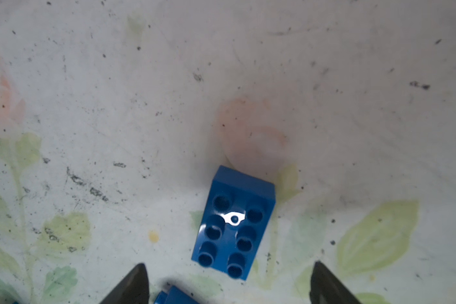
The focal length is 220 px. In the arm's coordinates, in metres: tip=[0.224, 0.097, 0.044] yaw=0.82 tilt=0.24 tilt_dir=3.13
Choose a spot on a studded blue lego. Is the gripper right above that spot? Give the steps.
Studded blue lego: pixel (233, 223)
Going straight down, the gripper lands at: (235, 247)
Error right in the picture: about -0.002 m
Error up in the picture: about 0.012 m
Picture right, in the arm's axes = (cos(yaw), sin(yaw)) = (cos(0.82), sin(0.82)) = (0.682, 0.731)
Picture up, in the arm's axes = (-sin(yaw), cos(yaw)) = (-0.731, 0.682)
Move = error right * picture right + error up * picture up = -0.002 * (0.682, 0.731) + 0.012 * (-0.731, 0.682) = (-0.010, 0.007) m
Target = tip + move = (0.224, 0.097) + (-0.010, 0.007) = (0.214, 0.104) m
Length of the move = sqrt((-0.010)^2 + 0.007^2) = 0.012 m
Lined up (within 0.02 m)? 0.012 < 0.02, so yes
